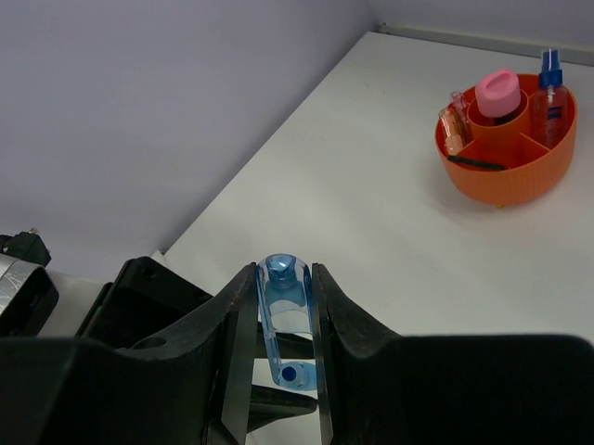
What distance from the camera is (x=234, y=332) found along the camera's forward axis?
0.291 ft

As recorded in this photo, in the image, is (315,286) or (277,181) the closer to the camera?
(315,286)

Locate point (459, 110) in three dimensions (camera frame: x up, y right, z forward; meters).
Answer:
(0.147, 0.206, 0.467)

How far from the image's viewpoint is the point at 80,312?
0.20 m

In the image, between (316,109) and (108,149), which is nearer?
(108,149)

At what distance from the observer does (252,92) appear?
77.3cm

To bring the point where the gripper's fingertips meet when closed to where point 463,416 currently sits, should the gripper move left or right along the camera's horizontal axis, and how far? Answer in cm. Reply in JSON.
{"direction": "right", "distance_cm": 1.9}

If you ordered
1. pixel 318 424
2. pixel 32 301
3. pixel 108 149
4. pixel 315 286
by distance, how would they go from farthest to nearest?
pixel 108 149 > pixel 318 424 > pixel 32 301 > pixel 315 286

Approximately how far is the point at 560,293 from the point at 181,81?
0.68 metres

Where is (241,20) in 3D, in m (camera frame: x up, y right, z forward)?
(0.389, -0.108, 0.691)

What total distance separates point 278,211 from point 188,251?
0.23m

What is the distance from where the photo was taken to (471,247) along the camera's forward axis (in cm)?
46.7

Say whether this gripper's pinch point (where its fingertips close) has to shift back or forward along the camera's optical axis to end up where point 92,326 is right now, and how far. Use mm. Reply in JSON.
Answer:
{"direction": "forward", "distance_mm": 41}

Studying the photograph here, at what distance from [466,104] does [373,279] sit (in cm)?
26.0

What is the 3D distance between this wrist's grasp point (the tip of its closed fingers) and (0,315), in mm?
125

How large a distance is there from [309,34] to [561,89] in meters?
0.53

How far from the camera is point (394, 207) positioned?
55.8cm

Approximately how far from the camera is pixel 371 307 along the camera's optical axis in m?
0.50

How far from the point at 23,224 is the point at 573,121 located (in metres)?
0.85

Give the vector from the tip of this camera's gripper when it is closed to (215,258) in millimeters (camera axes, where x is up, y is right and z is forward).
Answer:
(-45, -157, 568)

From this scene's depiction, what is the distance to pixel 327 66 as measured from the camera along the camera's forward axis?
833 mm

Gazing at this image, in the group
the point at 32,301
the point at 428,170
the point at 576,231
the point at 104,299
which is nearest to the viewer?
the point at 32,301

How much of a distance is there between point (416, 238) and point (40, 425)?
1.703 feet

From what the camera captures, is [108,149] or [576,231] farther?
[108,149]

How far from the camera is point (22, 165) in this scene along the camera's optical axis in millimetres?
620

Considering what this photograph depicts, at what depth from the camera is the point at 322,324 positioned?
0.288 feet

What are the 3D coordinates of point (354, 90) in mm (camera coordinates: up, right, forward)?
(277, 113, 751)
